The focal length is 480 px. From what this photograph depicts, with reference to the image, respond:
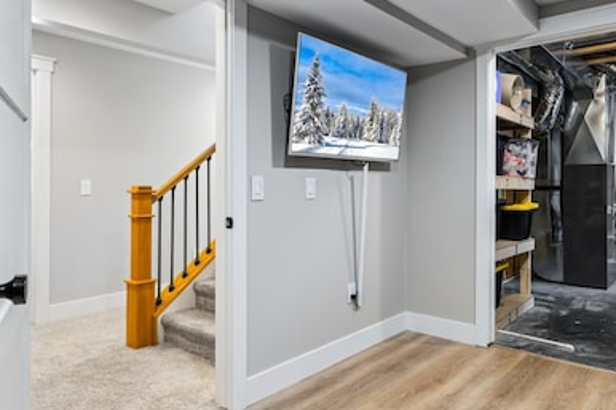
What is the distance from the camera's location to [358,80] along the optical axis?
2.71 m

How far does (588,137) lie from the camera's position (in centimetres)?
510

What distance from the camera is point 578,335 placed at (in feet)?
11.2

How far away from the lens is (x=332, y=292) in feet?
9.52

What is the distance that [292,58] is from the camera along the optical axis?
2.58 meters

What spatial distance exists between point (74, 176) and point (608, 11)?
3920 mm

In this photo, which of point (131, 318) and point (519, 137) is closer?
point (131, 318)

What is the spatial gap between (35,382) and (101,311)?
1.43 metres

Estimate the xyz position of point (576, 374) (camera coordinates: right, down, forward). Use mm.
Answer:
(1531, 956, 2662)

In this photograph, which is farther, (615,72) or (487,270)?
(615,72)

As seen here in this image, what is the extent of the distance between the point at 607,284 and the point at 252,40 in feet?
15.3

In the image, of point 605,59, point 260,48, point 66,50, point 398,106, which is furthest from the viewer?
point 605,59

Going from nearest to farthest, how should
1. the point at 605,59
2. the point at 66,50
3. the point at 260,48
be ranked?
the point at 260,48
the point at 66,50
the point at 605,59

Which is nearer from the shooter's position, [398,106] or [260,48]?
[260,48]

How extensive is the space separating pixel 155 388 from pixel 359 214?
1.50 m

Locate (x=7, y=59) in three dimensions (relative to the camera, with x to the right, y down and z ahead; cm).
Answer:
(-72, -35, 119)

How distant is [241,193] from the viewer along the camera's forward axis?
7.69ft

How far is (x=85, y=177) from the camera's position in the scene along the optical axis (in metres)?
3.99

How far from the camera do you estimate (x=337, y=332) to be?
2.95m

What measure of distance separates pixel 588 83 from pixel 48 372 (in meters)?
5.65

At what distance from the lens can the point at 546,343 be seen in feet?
10.5

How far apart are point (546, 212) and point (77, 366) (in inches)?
193

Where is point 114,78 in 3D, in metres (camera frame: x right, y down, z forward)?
(-1.62, -1.07, 4.09)
